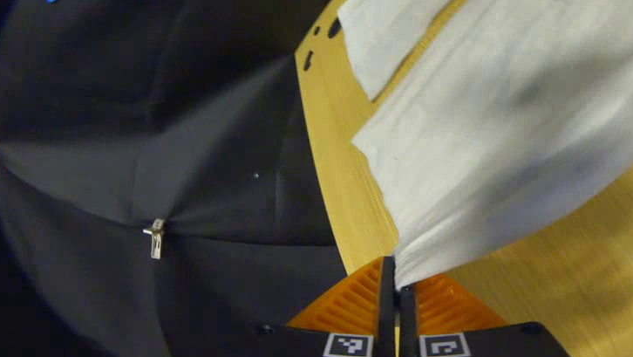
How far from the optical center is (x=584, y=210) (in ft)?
0.32

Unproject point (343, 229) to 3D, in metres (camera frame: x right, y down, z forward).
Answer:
(0.027, 0.062, 0.289)

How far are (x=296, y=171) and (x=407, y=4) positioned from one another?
0.50 m

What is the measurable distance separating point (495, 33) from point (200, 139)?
23.66 inches

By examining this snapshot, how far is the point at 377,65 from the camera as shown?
28.3 cm

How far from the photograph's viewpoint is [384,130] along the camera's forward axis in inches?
9.81

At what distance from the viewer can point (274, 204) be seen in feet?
2.21

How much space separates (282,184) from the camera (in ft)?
2.22

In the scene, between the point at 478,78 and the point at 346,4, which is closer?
the point at 478,78

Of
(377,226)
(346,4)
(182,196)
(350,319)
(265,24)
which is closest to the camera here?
(350,319)

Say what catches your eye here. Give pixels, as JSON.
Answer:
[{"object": "white trousers", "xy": [537, 78]}]

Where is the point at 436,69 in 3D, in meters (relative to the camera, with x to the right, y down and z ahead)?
(0.096, -0.103, 0.198)

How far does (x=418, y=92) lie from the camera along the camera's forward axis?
216 mm

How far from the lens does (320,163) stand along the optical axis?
1.184 ft

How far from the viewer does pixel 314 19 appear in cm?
51.9

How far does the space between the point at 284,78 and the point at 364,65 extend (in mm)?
355

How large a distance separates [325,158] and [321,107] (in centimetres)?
9.8

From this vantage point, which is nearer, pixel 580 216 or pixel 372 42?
pixel 580 216
